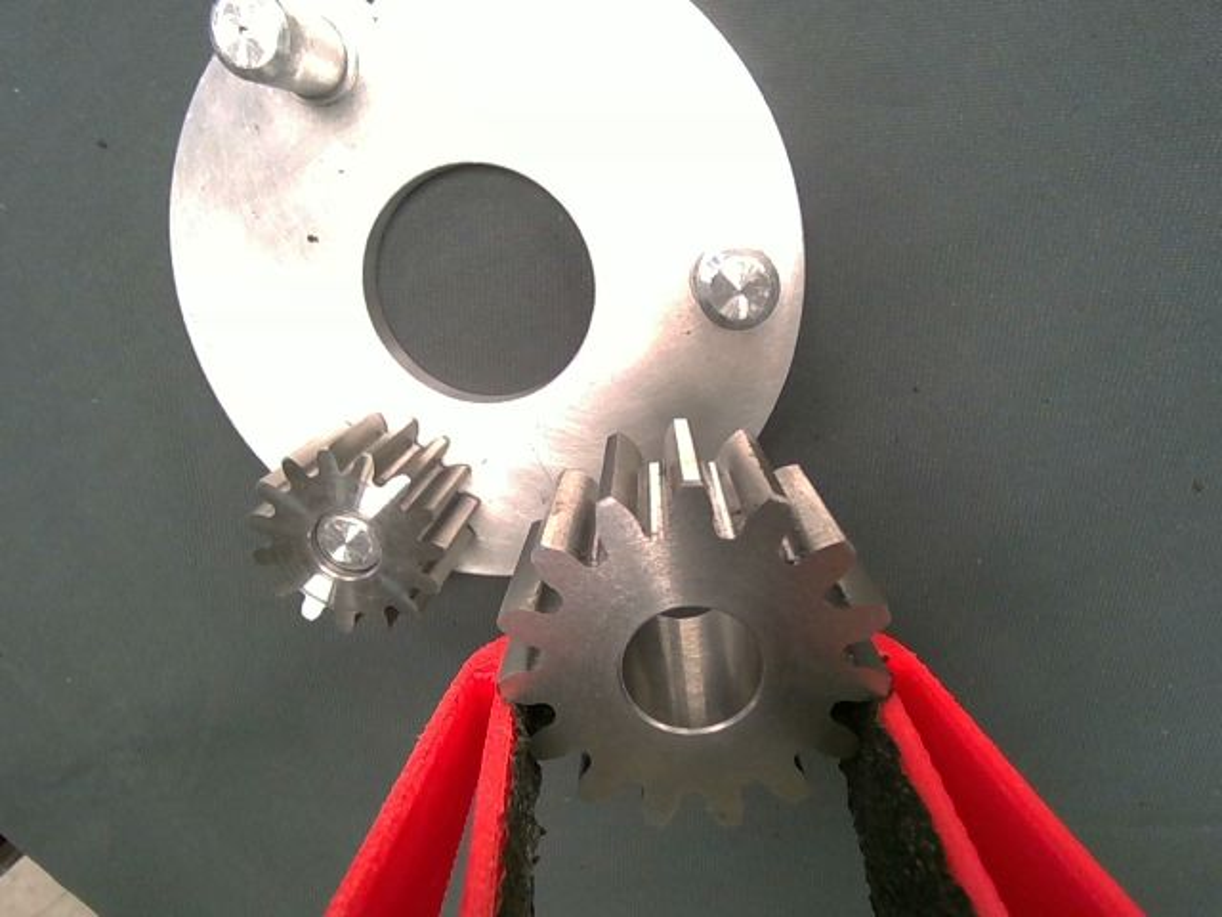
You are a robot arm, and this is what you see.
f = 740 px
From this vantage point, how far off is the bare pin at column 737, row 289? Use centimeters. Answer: Roughly 14.6 cm from the viewpoint.
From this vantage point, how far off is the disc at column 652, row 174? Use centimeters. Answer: Roughly 14.3 cm from the viewpoint.
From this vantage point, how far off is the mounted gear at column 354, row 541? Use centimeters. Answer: Roughly 14.6 cm from the viewpoint.
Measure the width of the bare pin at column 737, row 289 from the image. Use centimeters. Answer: It measures about 1.7 cm.
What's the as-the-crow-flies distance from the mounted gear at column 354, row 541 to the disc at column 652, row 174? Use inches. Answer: My estimate is 3.7 in.
